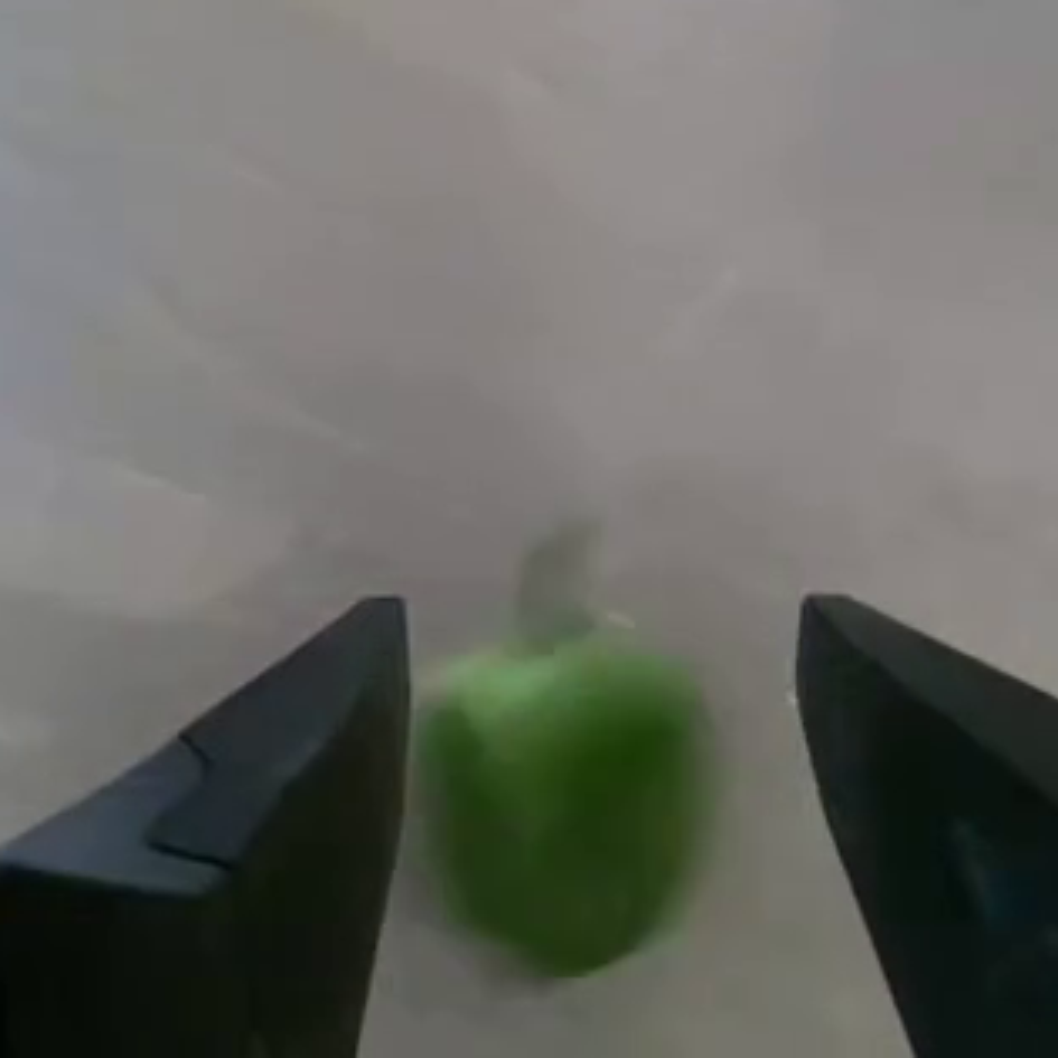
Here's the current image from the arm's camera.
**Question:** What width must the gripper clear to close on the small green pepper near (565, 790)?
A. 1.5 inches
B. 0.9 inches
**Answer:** A

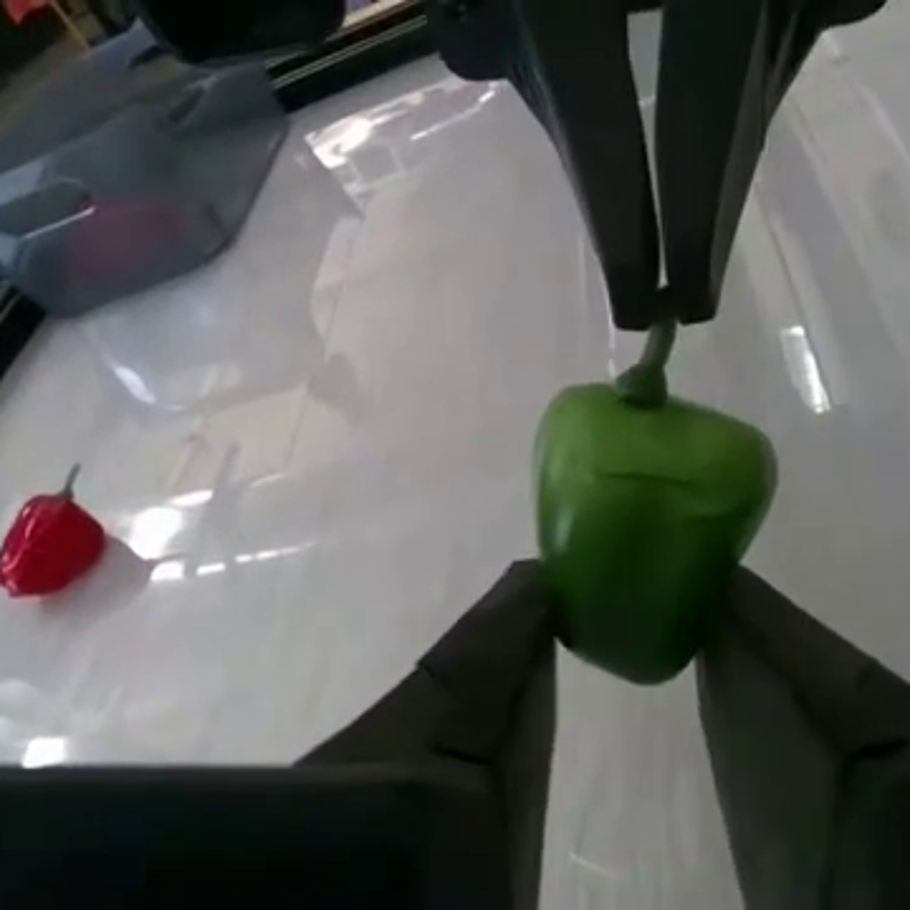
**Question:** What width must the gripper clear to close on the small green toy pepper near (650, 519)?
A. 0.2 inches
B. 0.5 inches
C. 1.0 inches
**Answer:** C

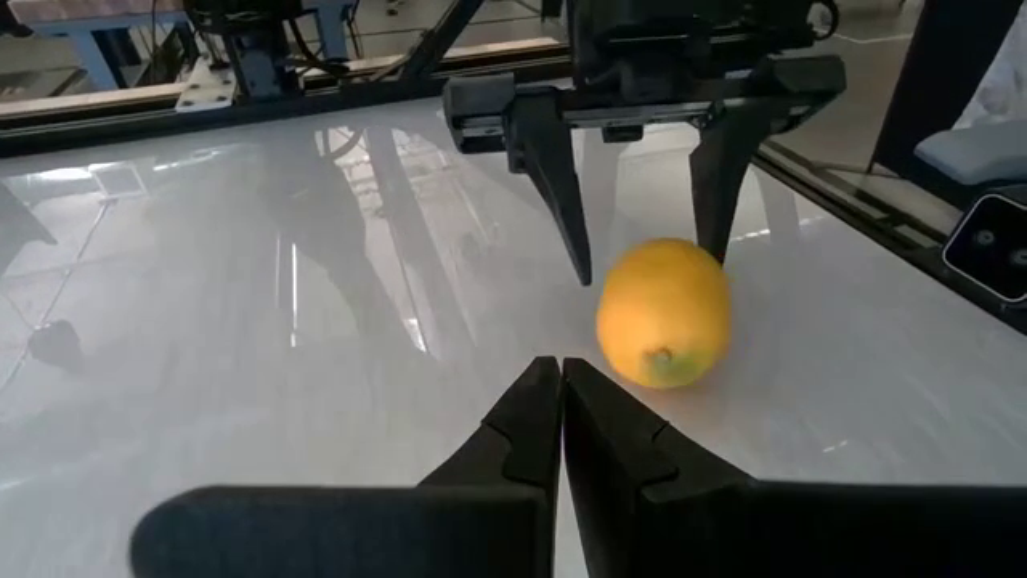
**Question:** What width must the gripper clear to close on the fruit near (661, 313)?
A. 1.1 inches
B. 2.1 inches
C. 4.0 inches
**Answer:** B

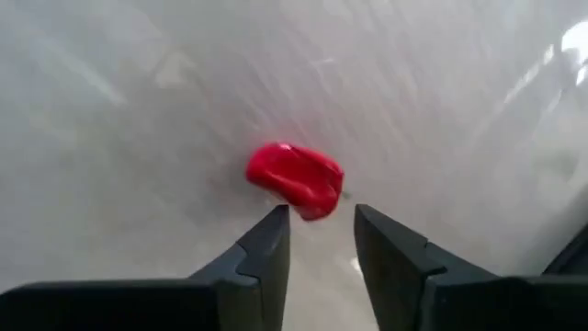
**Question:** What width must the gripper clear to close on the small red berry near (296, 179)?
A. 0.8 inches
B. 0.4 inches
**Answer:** A

